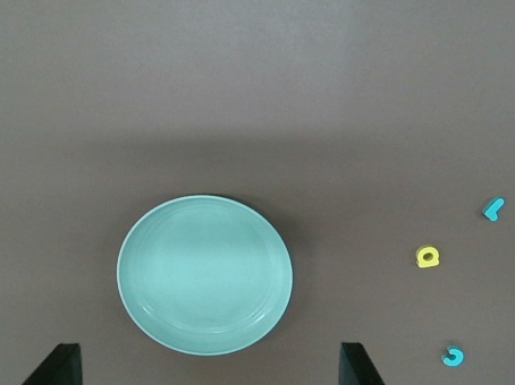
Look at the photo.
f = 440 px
Operator: How far is the green plate near column 204, row 266 displaced sideways from the gripper fingers (mm)?
Robot: Left 31 mm.
Operator: how far do I still have to push forward to be even with the green plate near column 204, row 266
(in mm)
Robot: 344 mm.
